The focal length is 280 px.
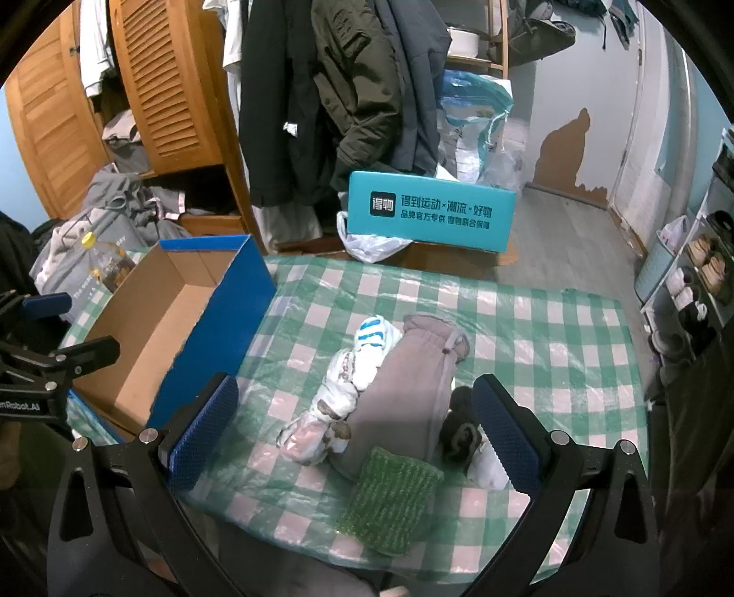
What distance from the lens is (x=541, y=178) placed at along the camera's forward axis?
1.289m

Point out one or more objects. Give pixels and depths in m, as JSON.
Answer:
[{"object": "worktop", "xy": [551, 331], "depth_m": 0.348}, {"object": "grey rolled garment", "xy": [408, 395], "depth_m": 0.287}, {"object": "teal carton", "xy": [431, 216], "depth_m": 0.541}, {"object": "dark sock", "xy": [461, 430], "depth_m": 0.250}]

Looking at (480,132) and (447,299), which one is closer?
(447,299)

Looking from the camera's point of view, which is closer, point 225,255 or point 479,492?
point 479,492

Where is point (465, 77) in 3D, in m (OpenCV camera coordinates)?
(0.217, -0.430, 0.400)

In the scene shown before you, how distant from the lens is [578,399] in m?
0.279

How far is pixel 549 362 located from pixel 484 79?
499 millimetres

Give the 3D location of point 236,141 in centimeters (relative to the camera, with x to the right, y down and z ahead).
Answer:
(-37.6, -49.2, 74.2)

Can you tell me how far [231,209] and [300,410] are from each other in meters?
1.041

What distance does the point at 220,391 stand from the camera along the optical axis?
8.9 centimetres

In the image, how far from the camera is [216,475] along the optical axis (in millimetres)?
250

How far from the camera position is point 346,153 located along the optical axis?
511mm

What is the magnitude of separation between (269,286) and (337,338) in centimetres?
13.4

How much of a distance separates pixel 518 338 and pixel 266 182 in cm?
62.7

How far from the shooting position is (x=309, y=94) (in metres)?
0.506

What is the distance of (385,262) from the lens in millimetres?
636

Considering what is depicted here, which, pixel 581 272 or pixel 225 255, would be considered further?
pixel 581 272

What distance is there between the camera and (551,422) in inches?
10.70
